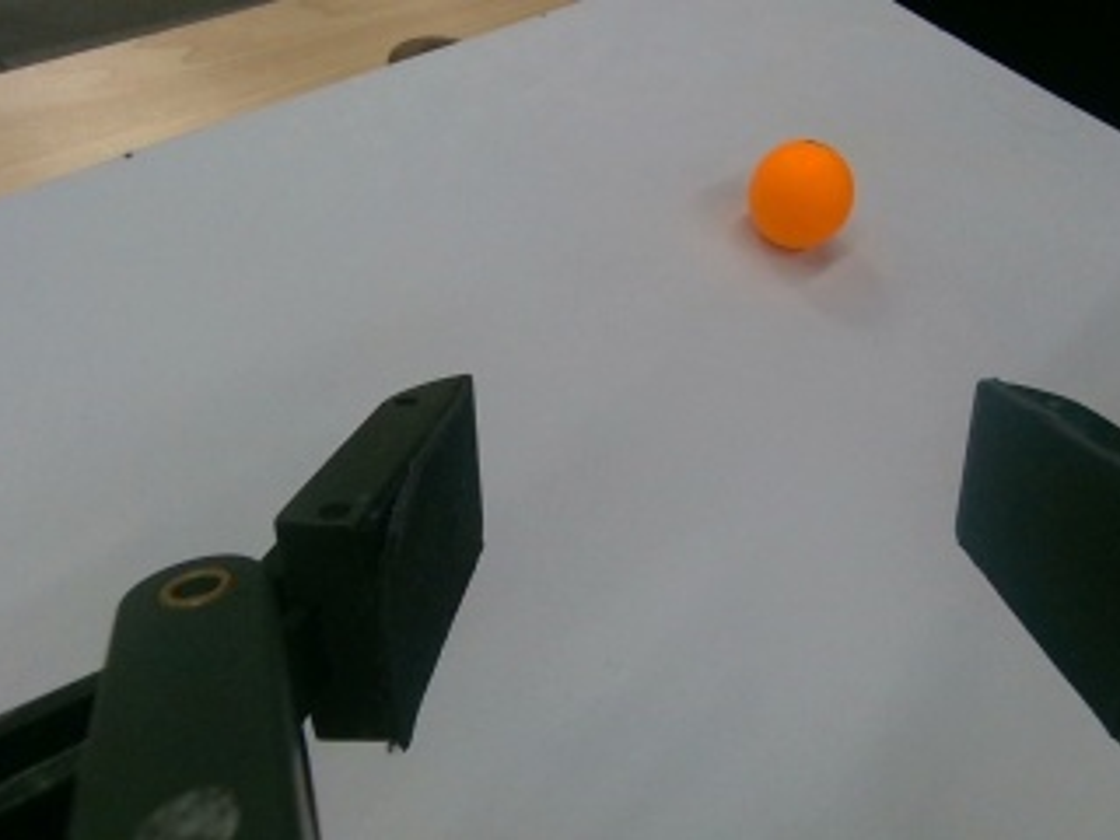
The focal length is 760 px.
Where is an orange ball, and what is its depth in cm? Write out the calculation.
Pixel: (799, 194)
Opposite edges: (801, 141), (801, 250)
Apparent span = 250 − 141 = 109 px
Actual span ≈ 3.9 cm
Distance = focal length × actual span / apparent span = 760 × 3.9 / 109 = 27.2 cm
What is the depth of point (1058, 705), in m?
0.210
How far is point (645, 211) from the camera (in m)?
0.300
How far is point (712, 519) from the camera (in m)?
0.225
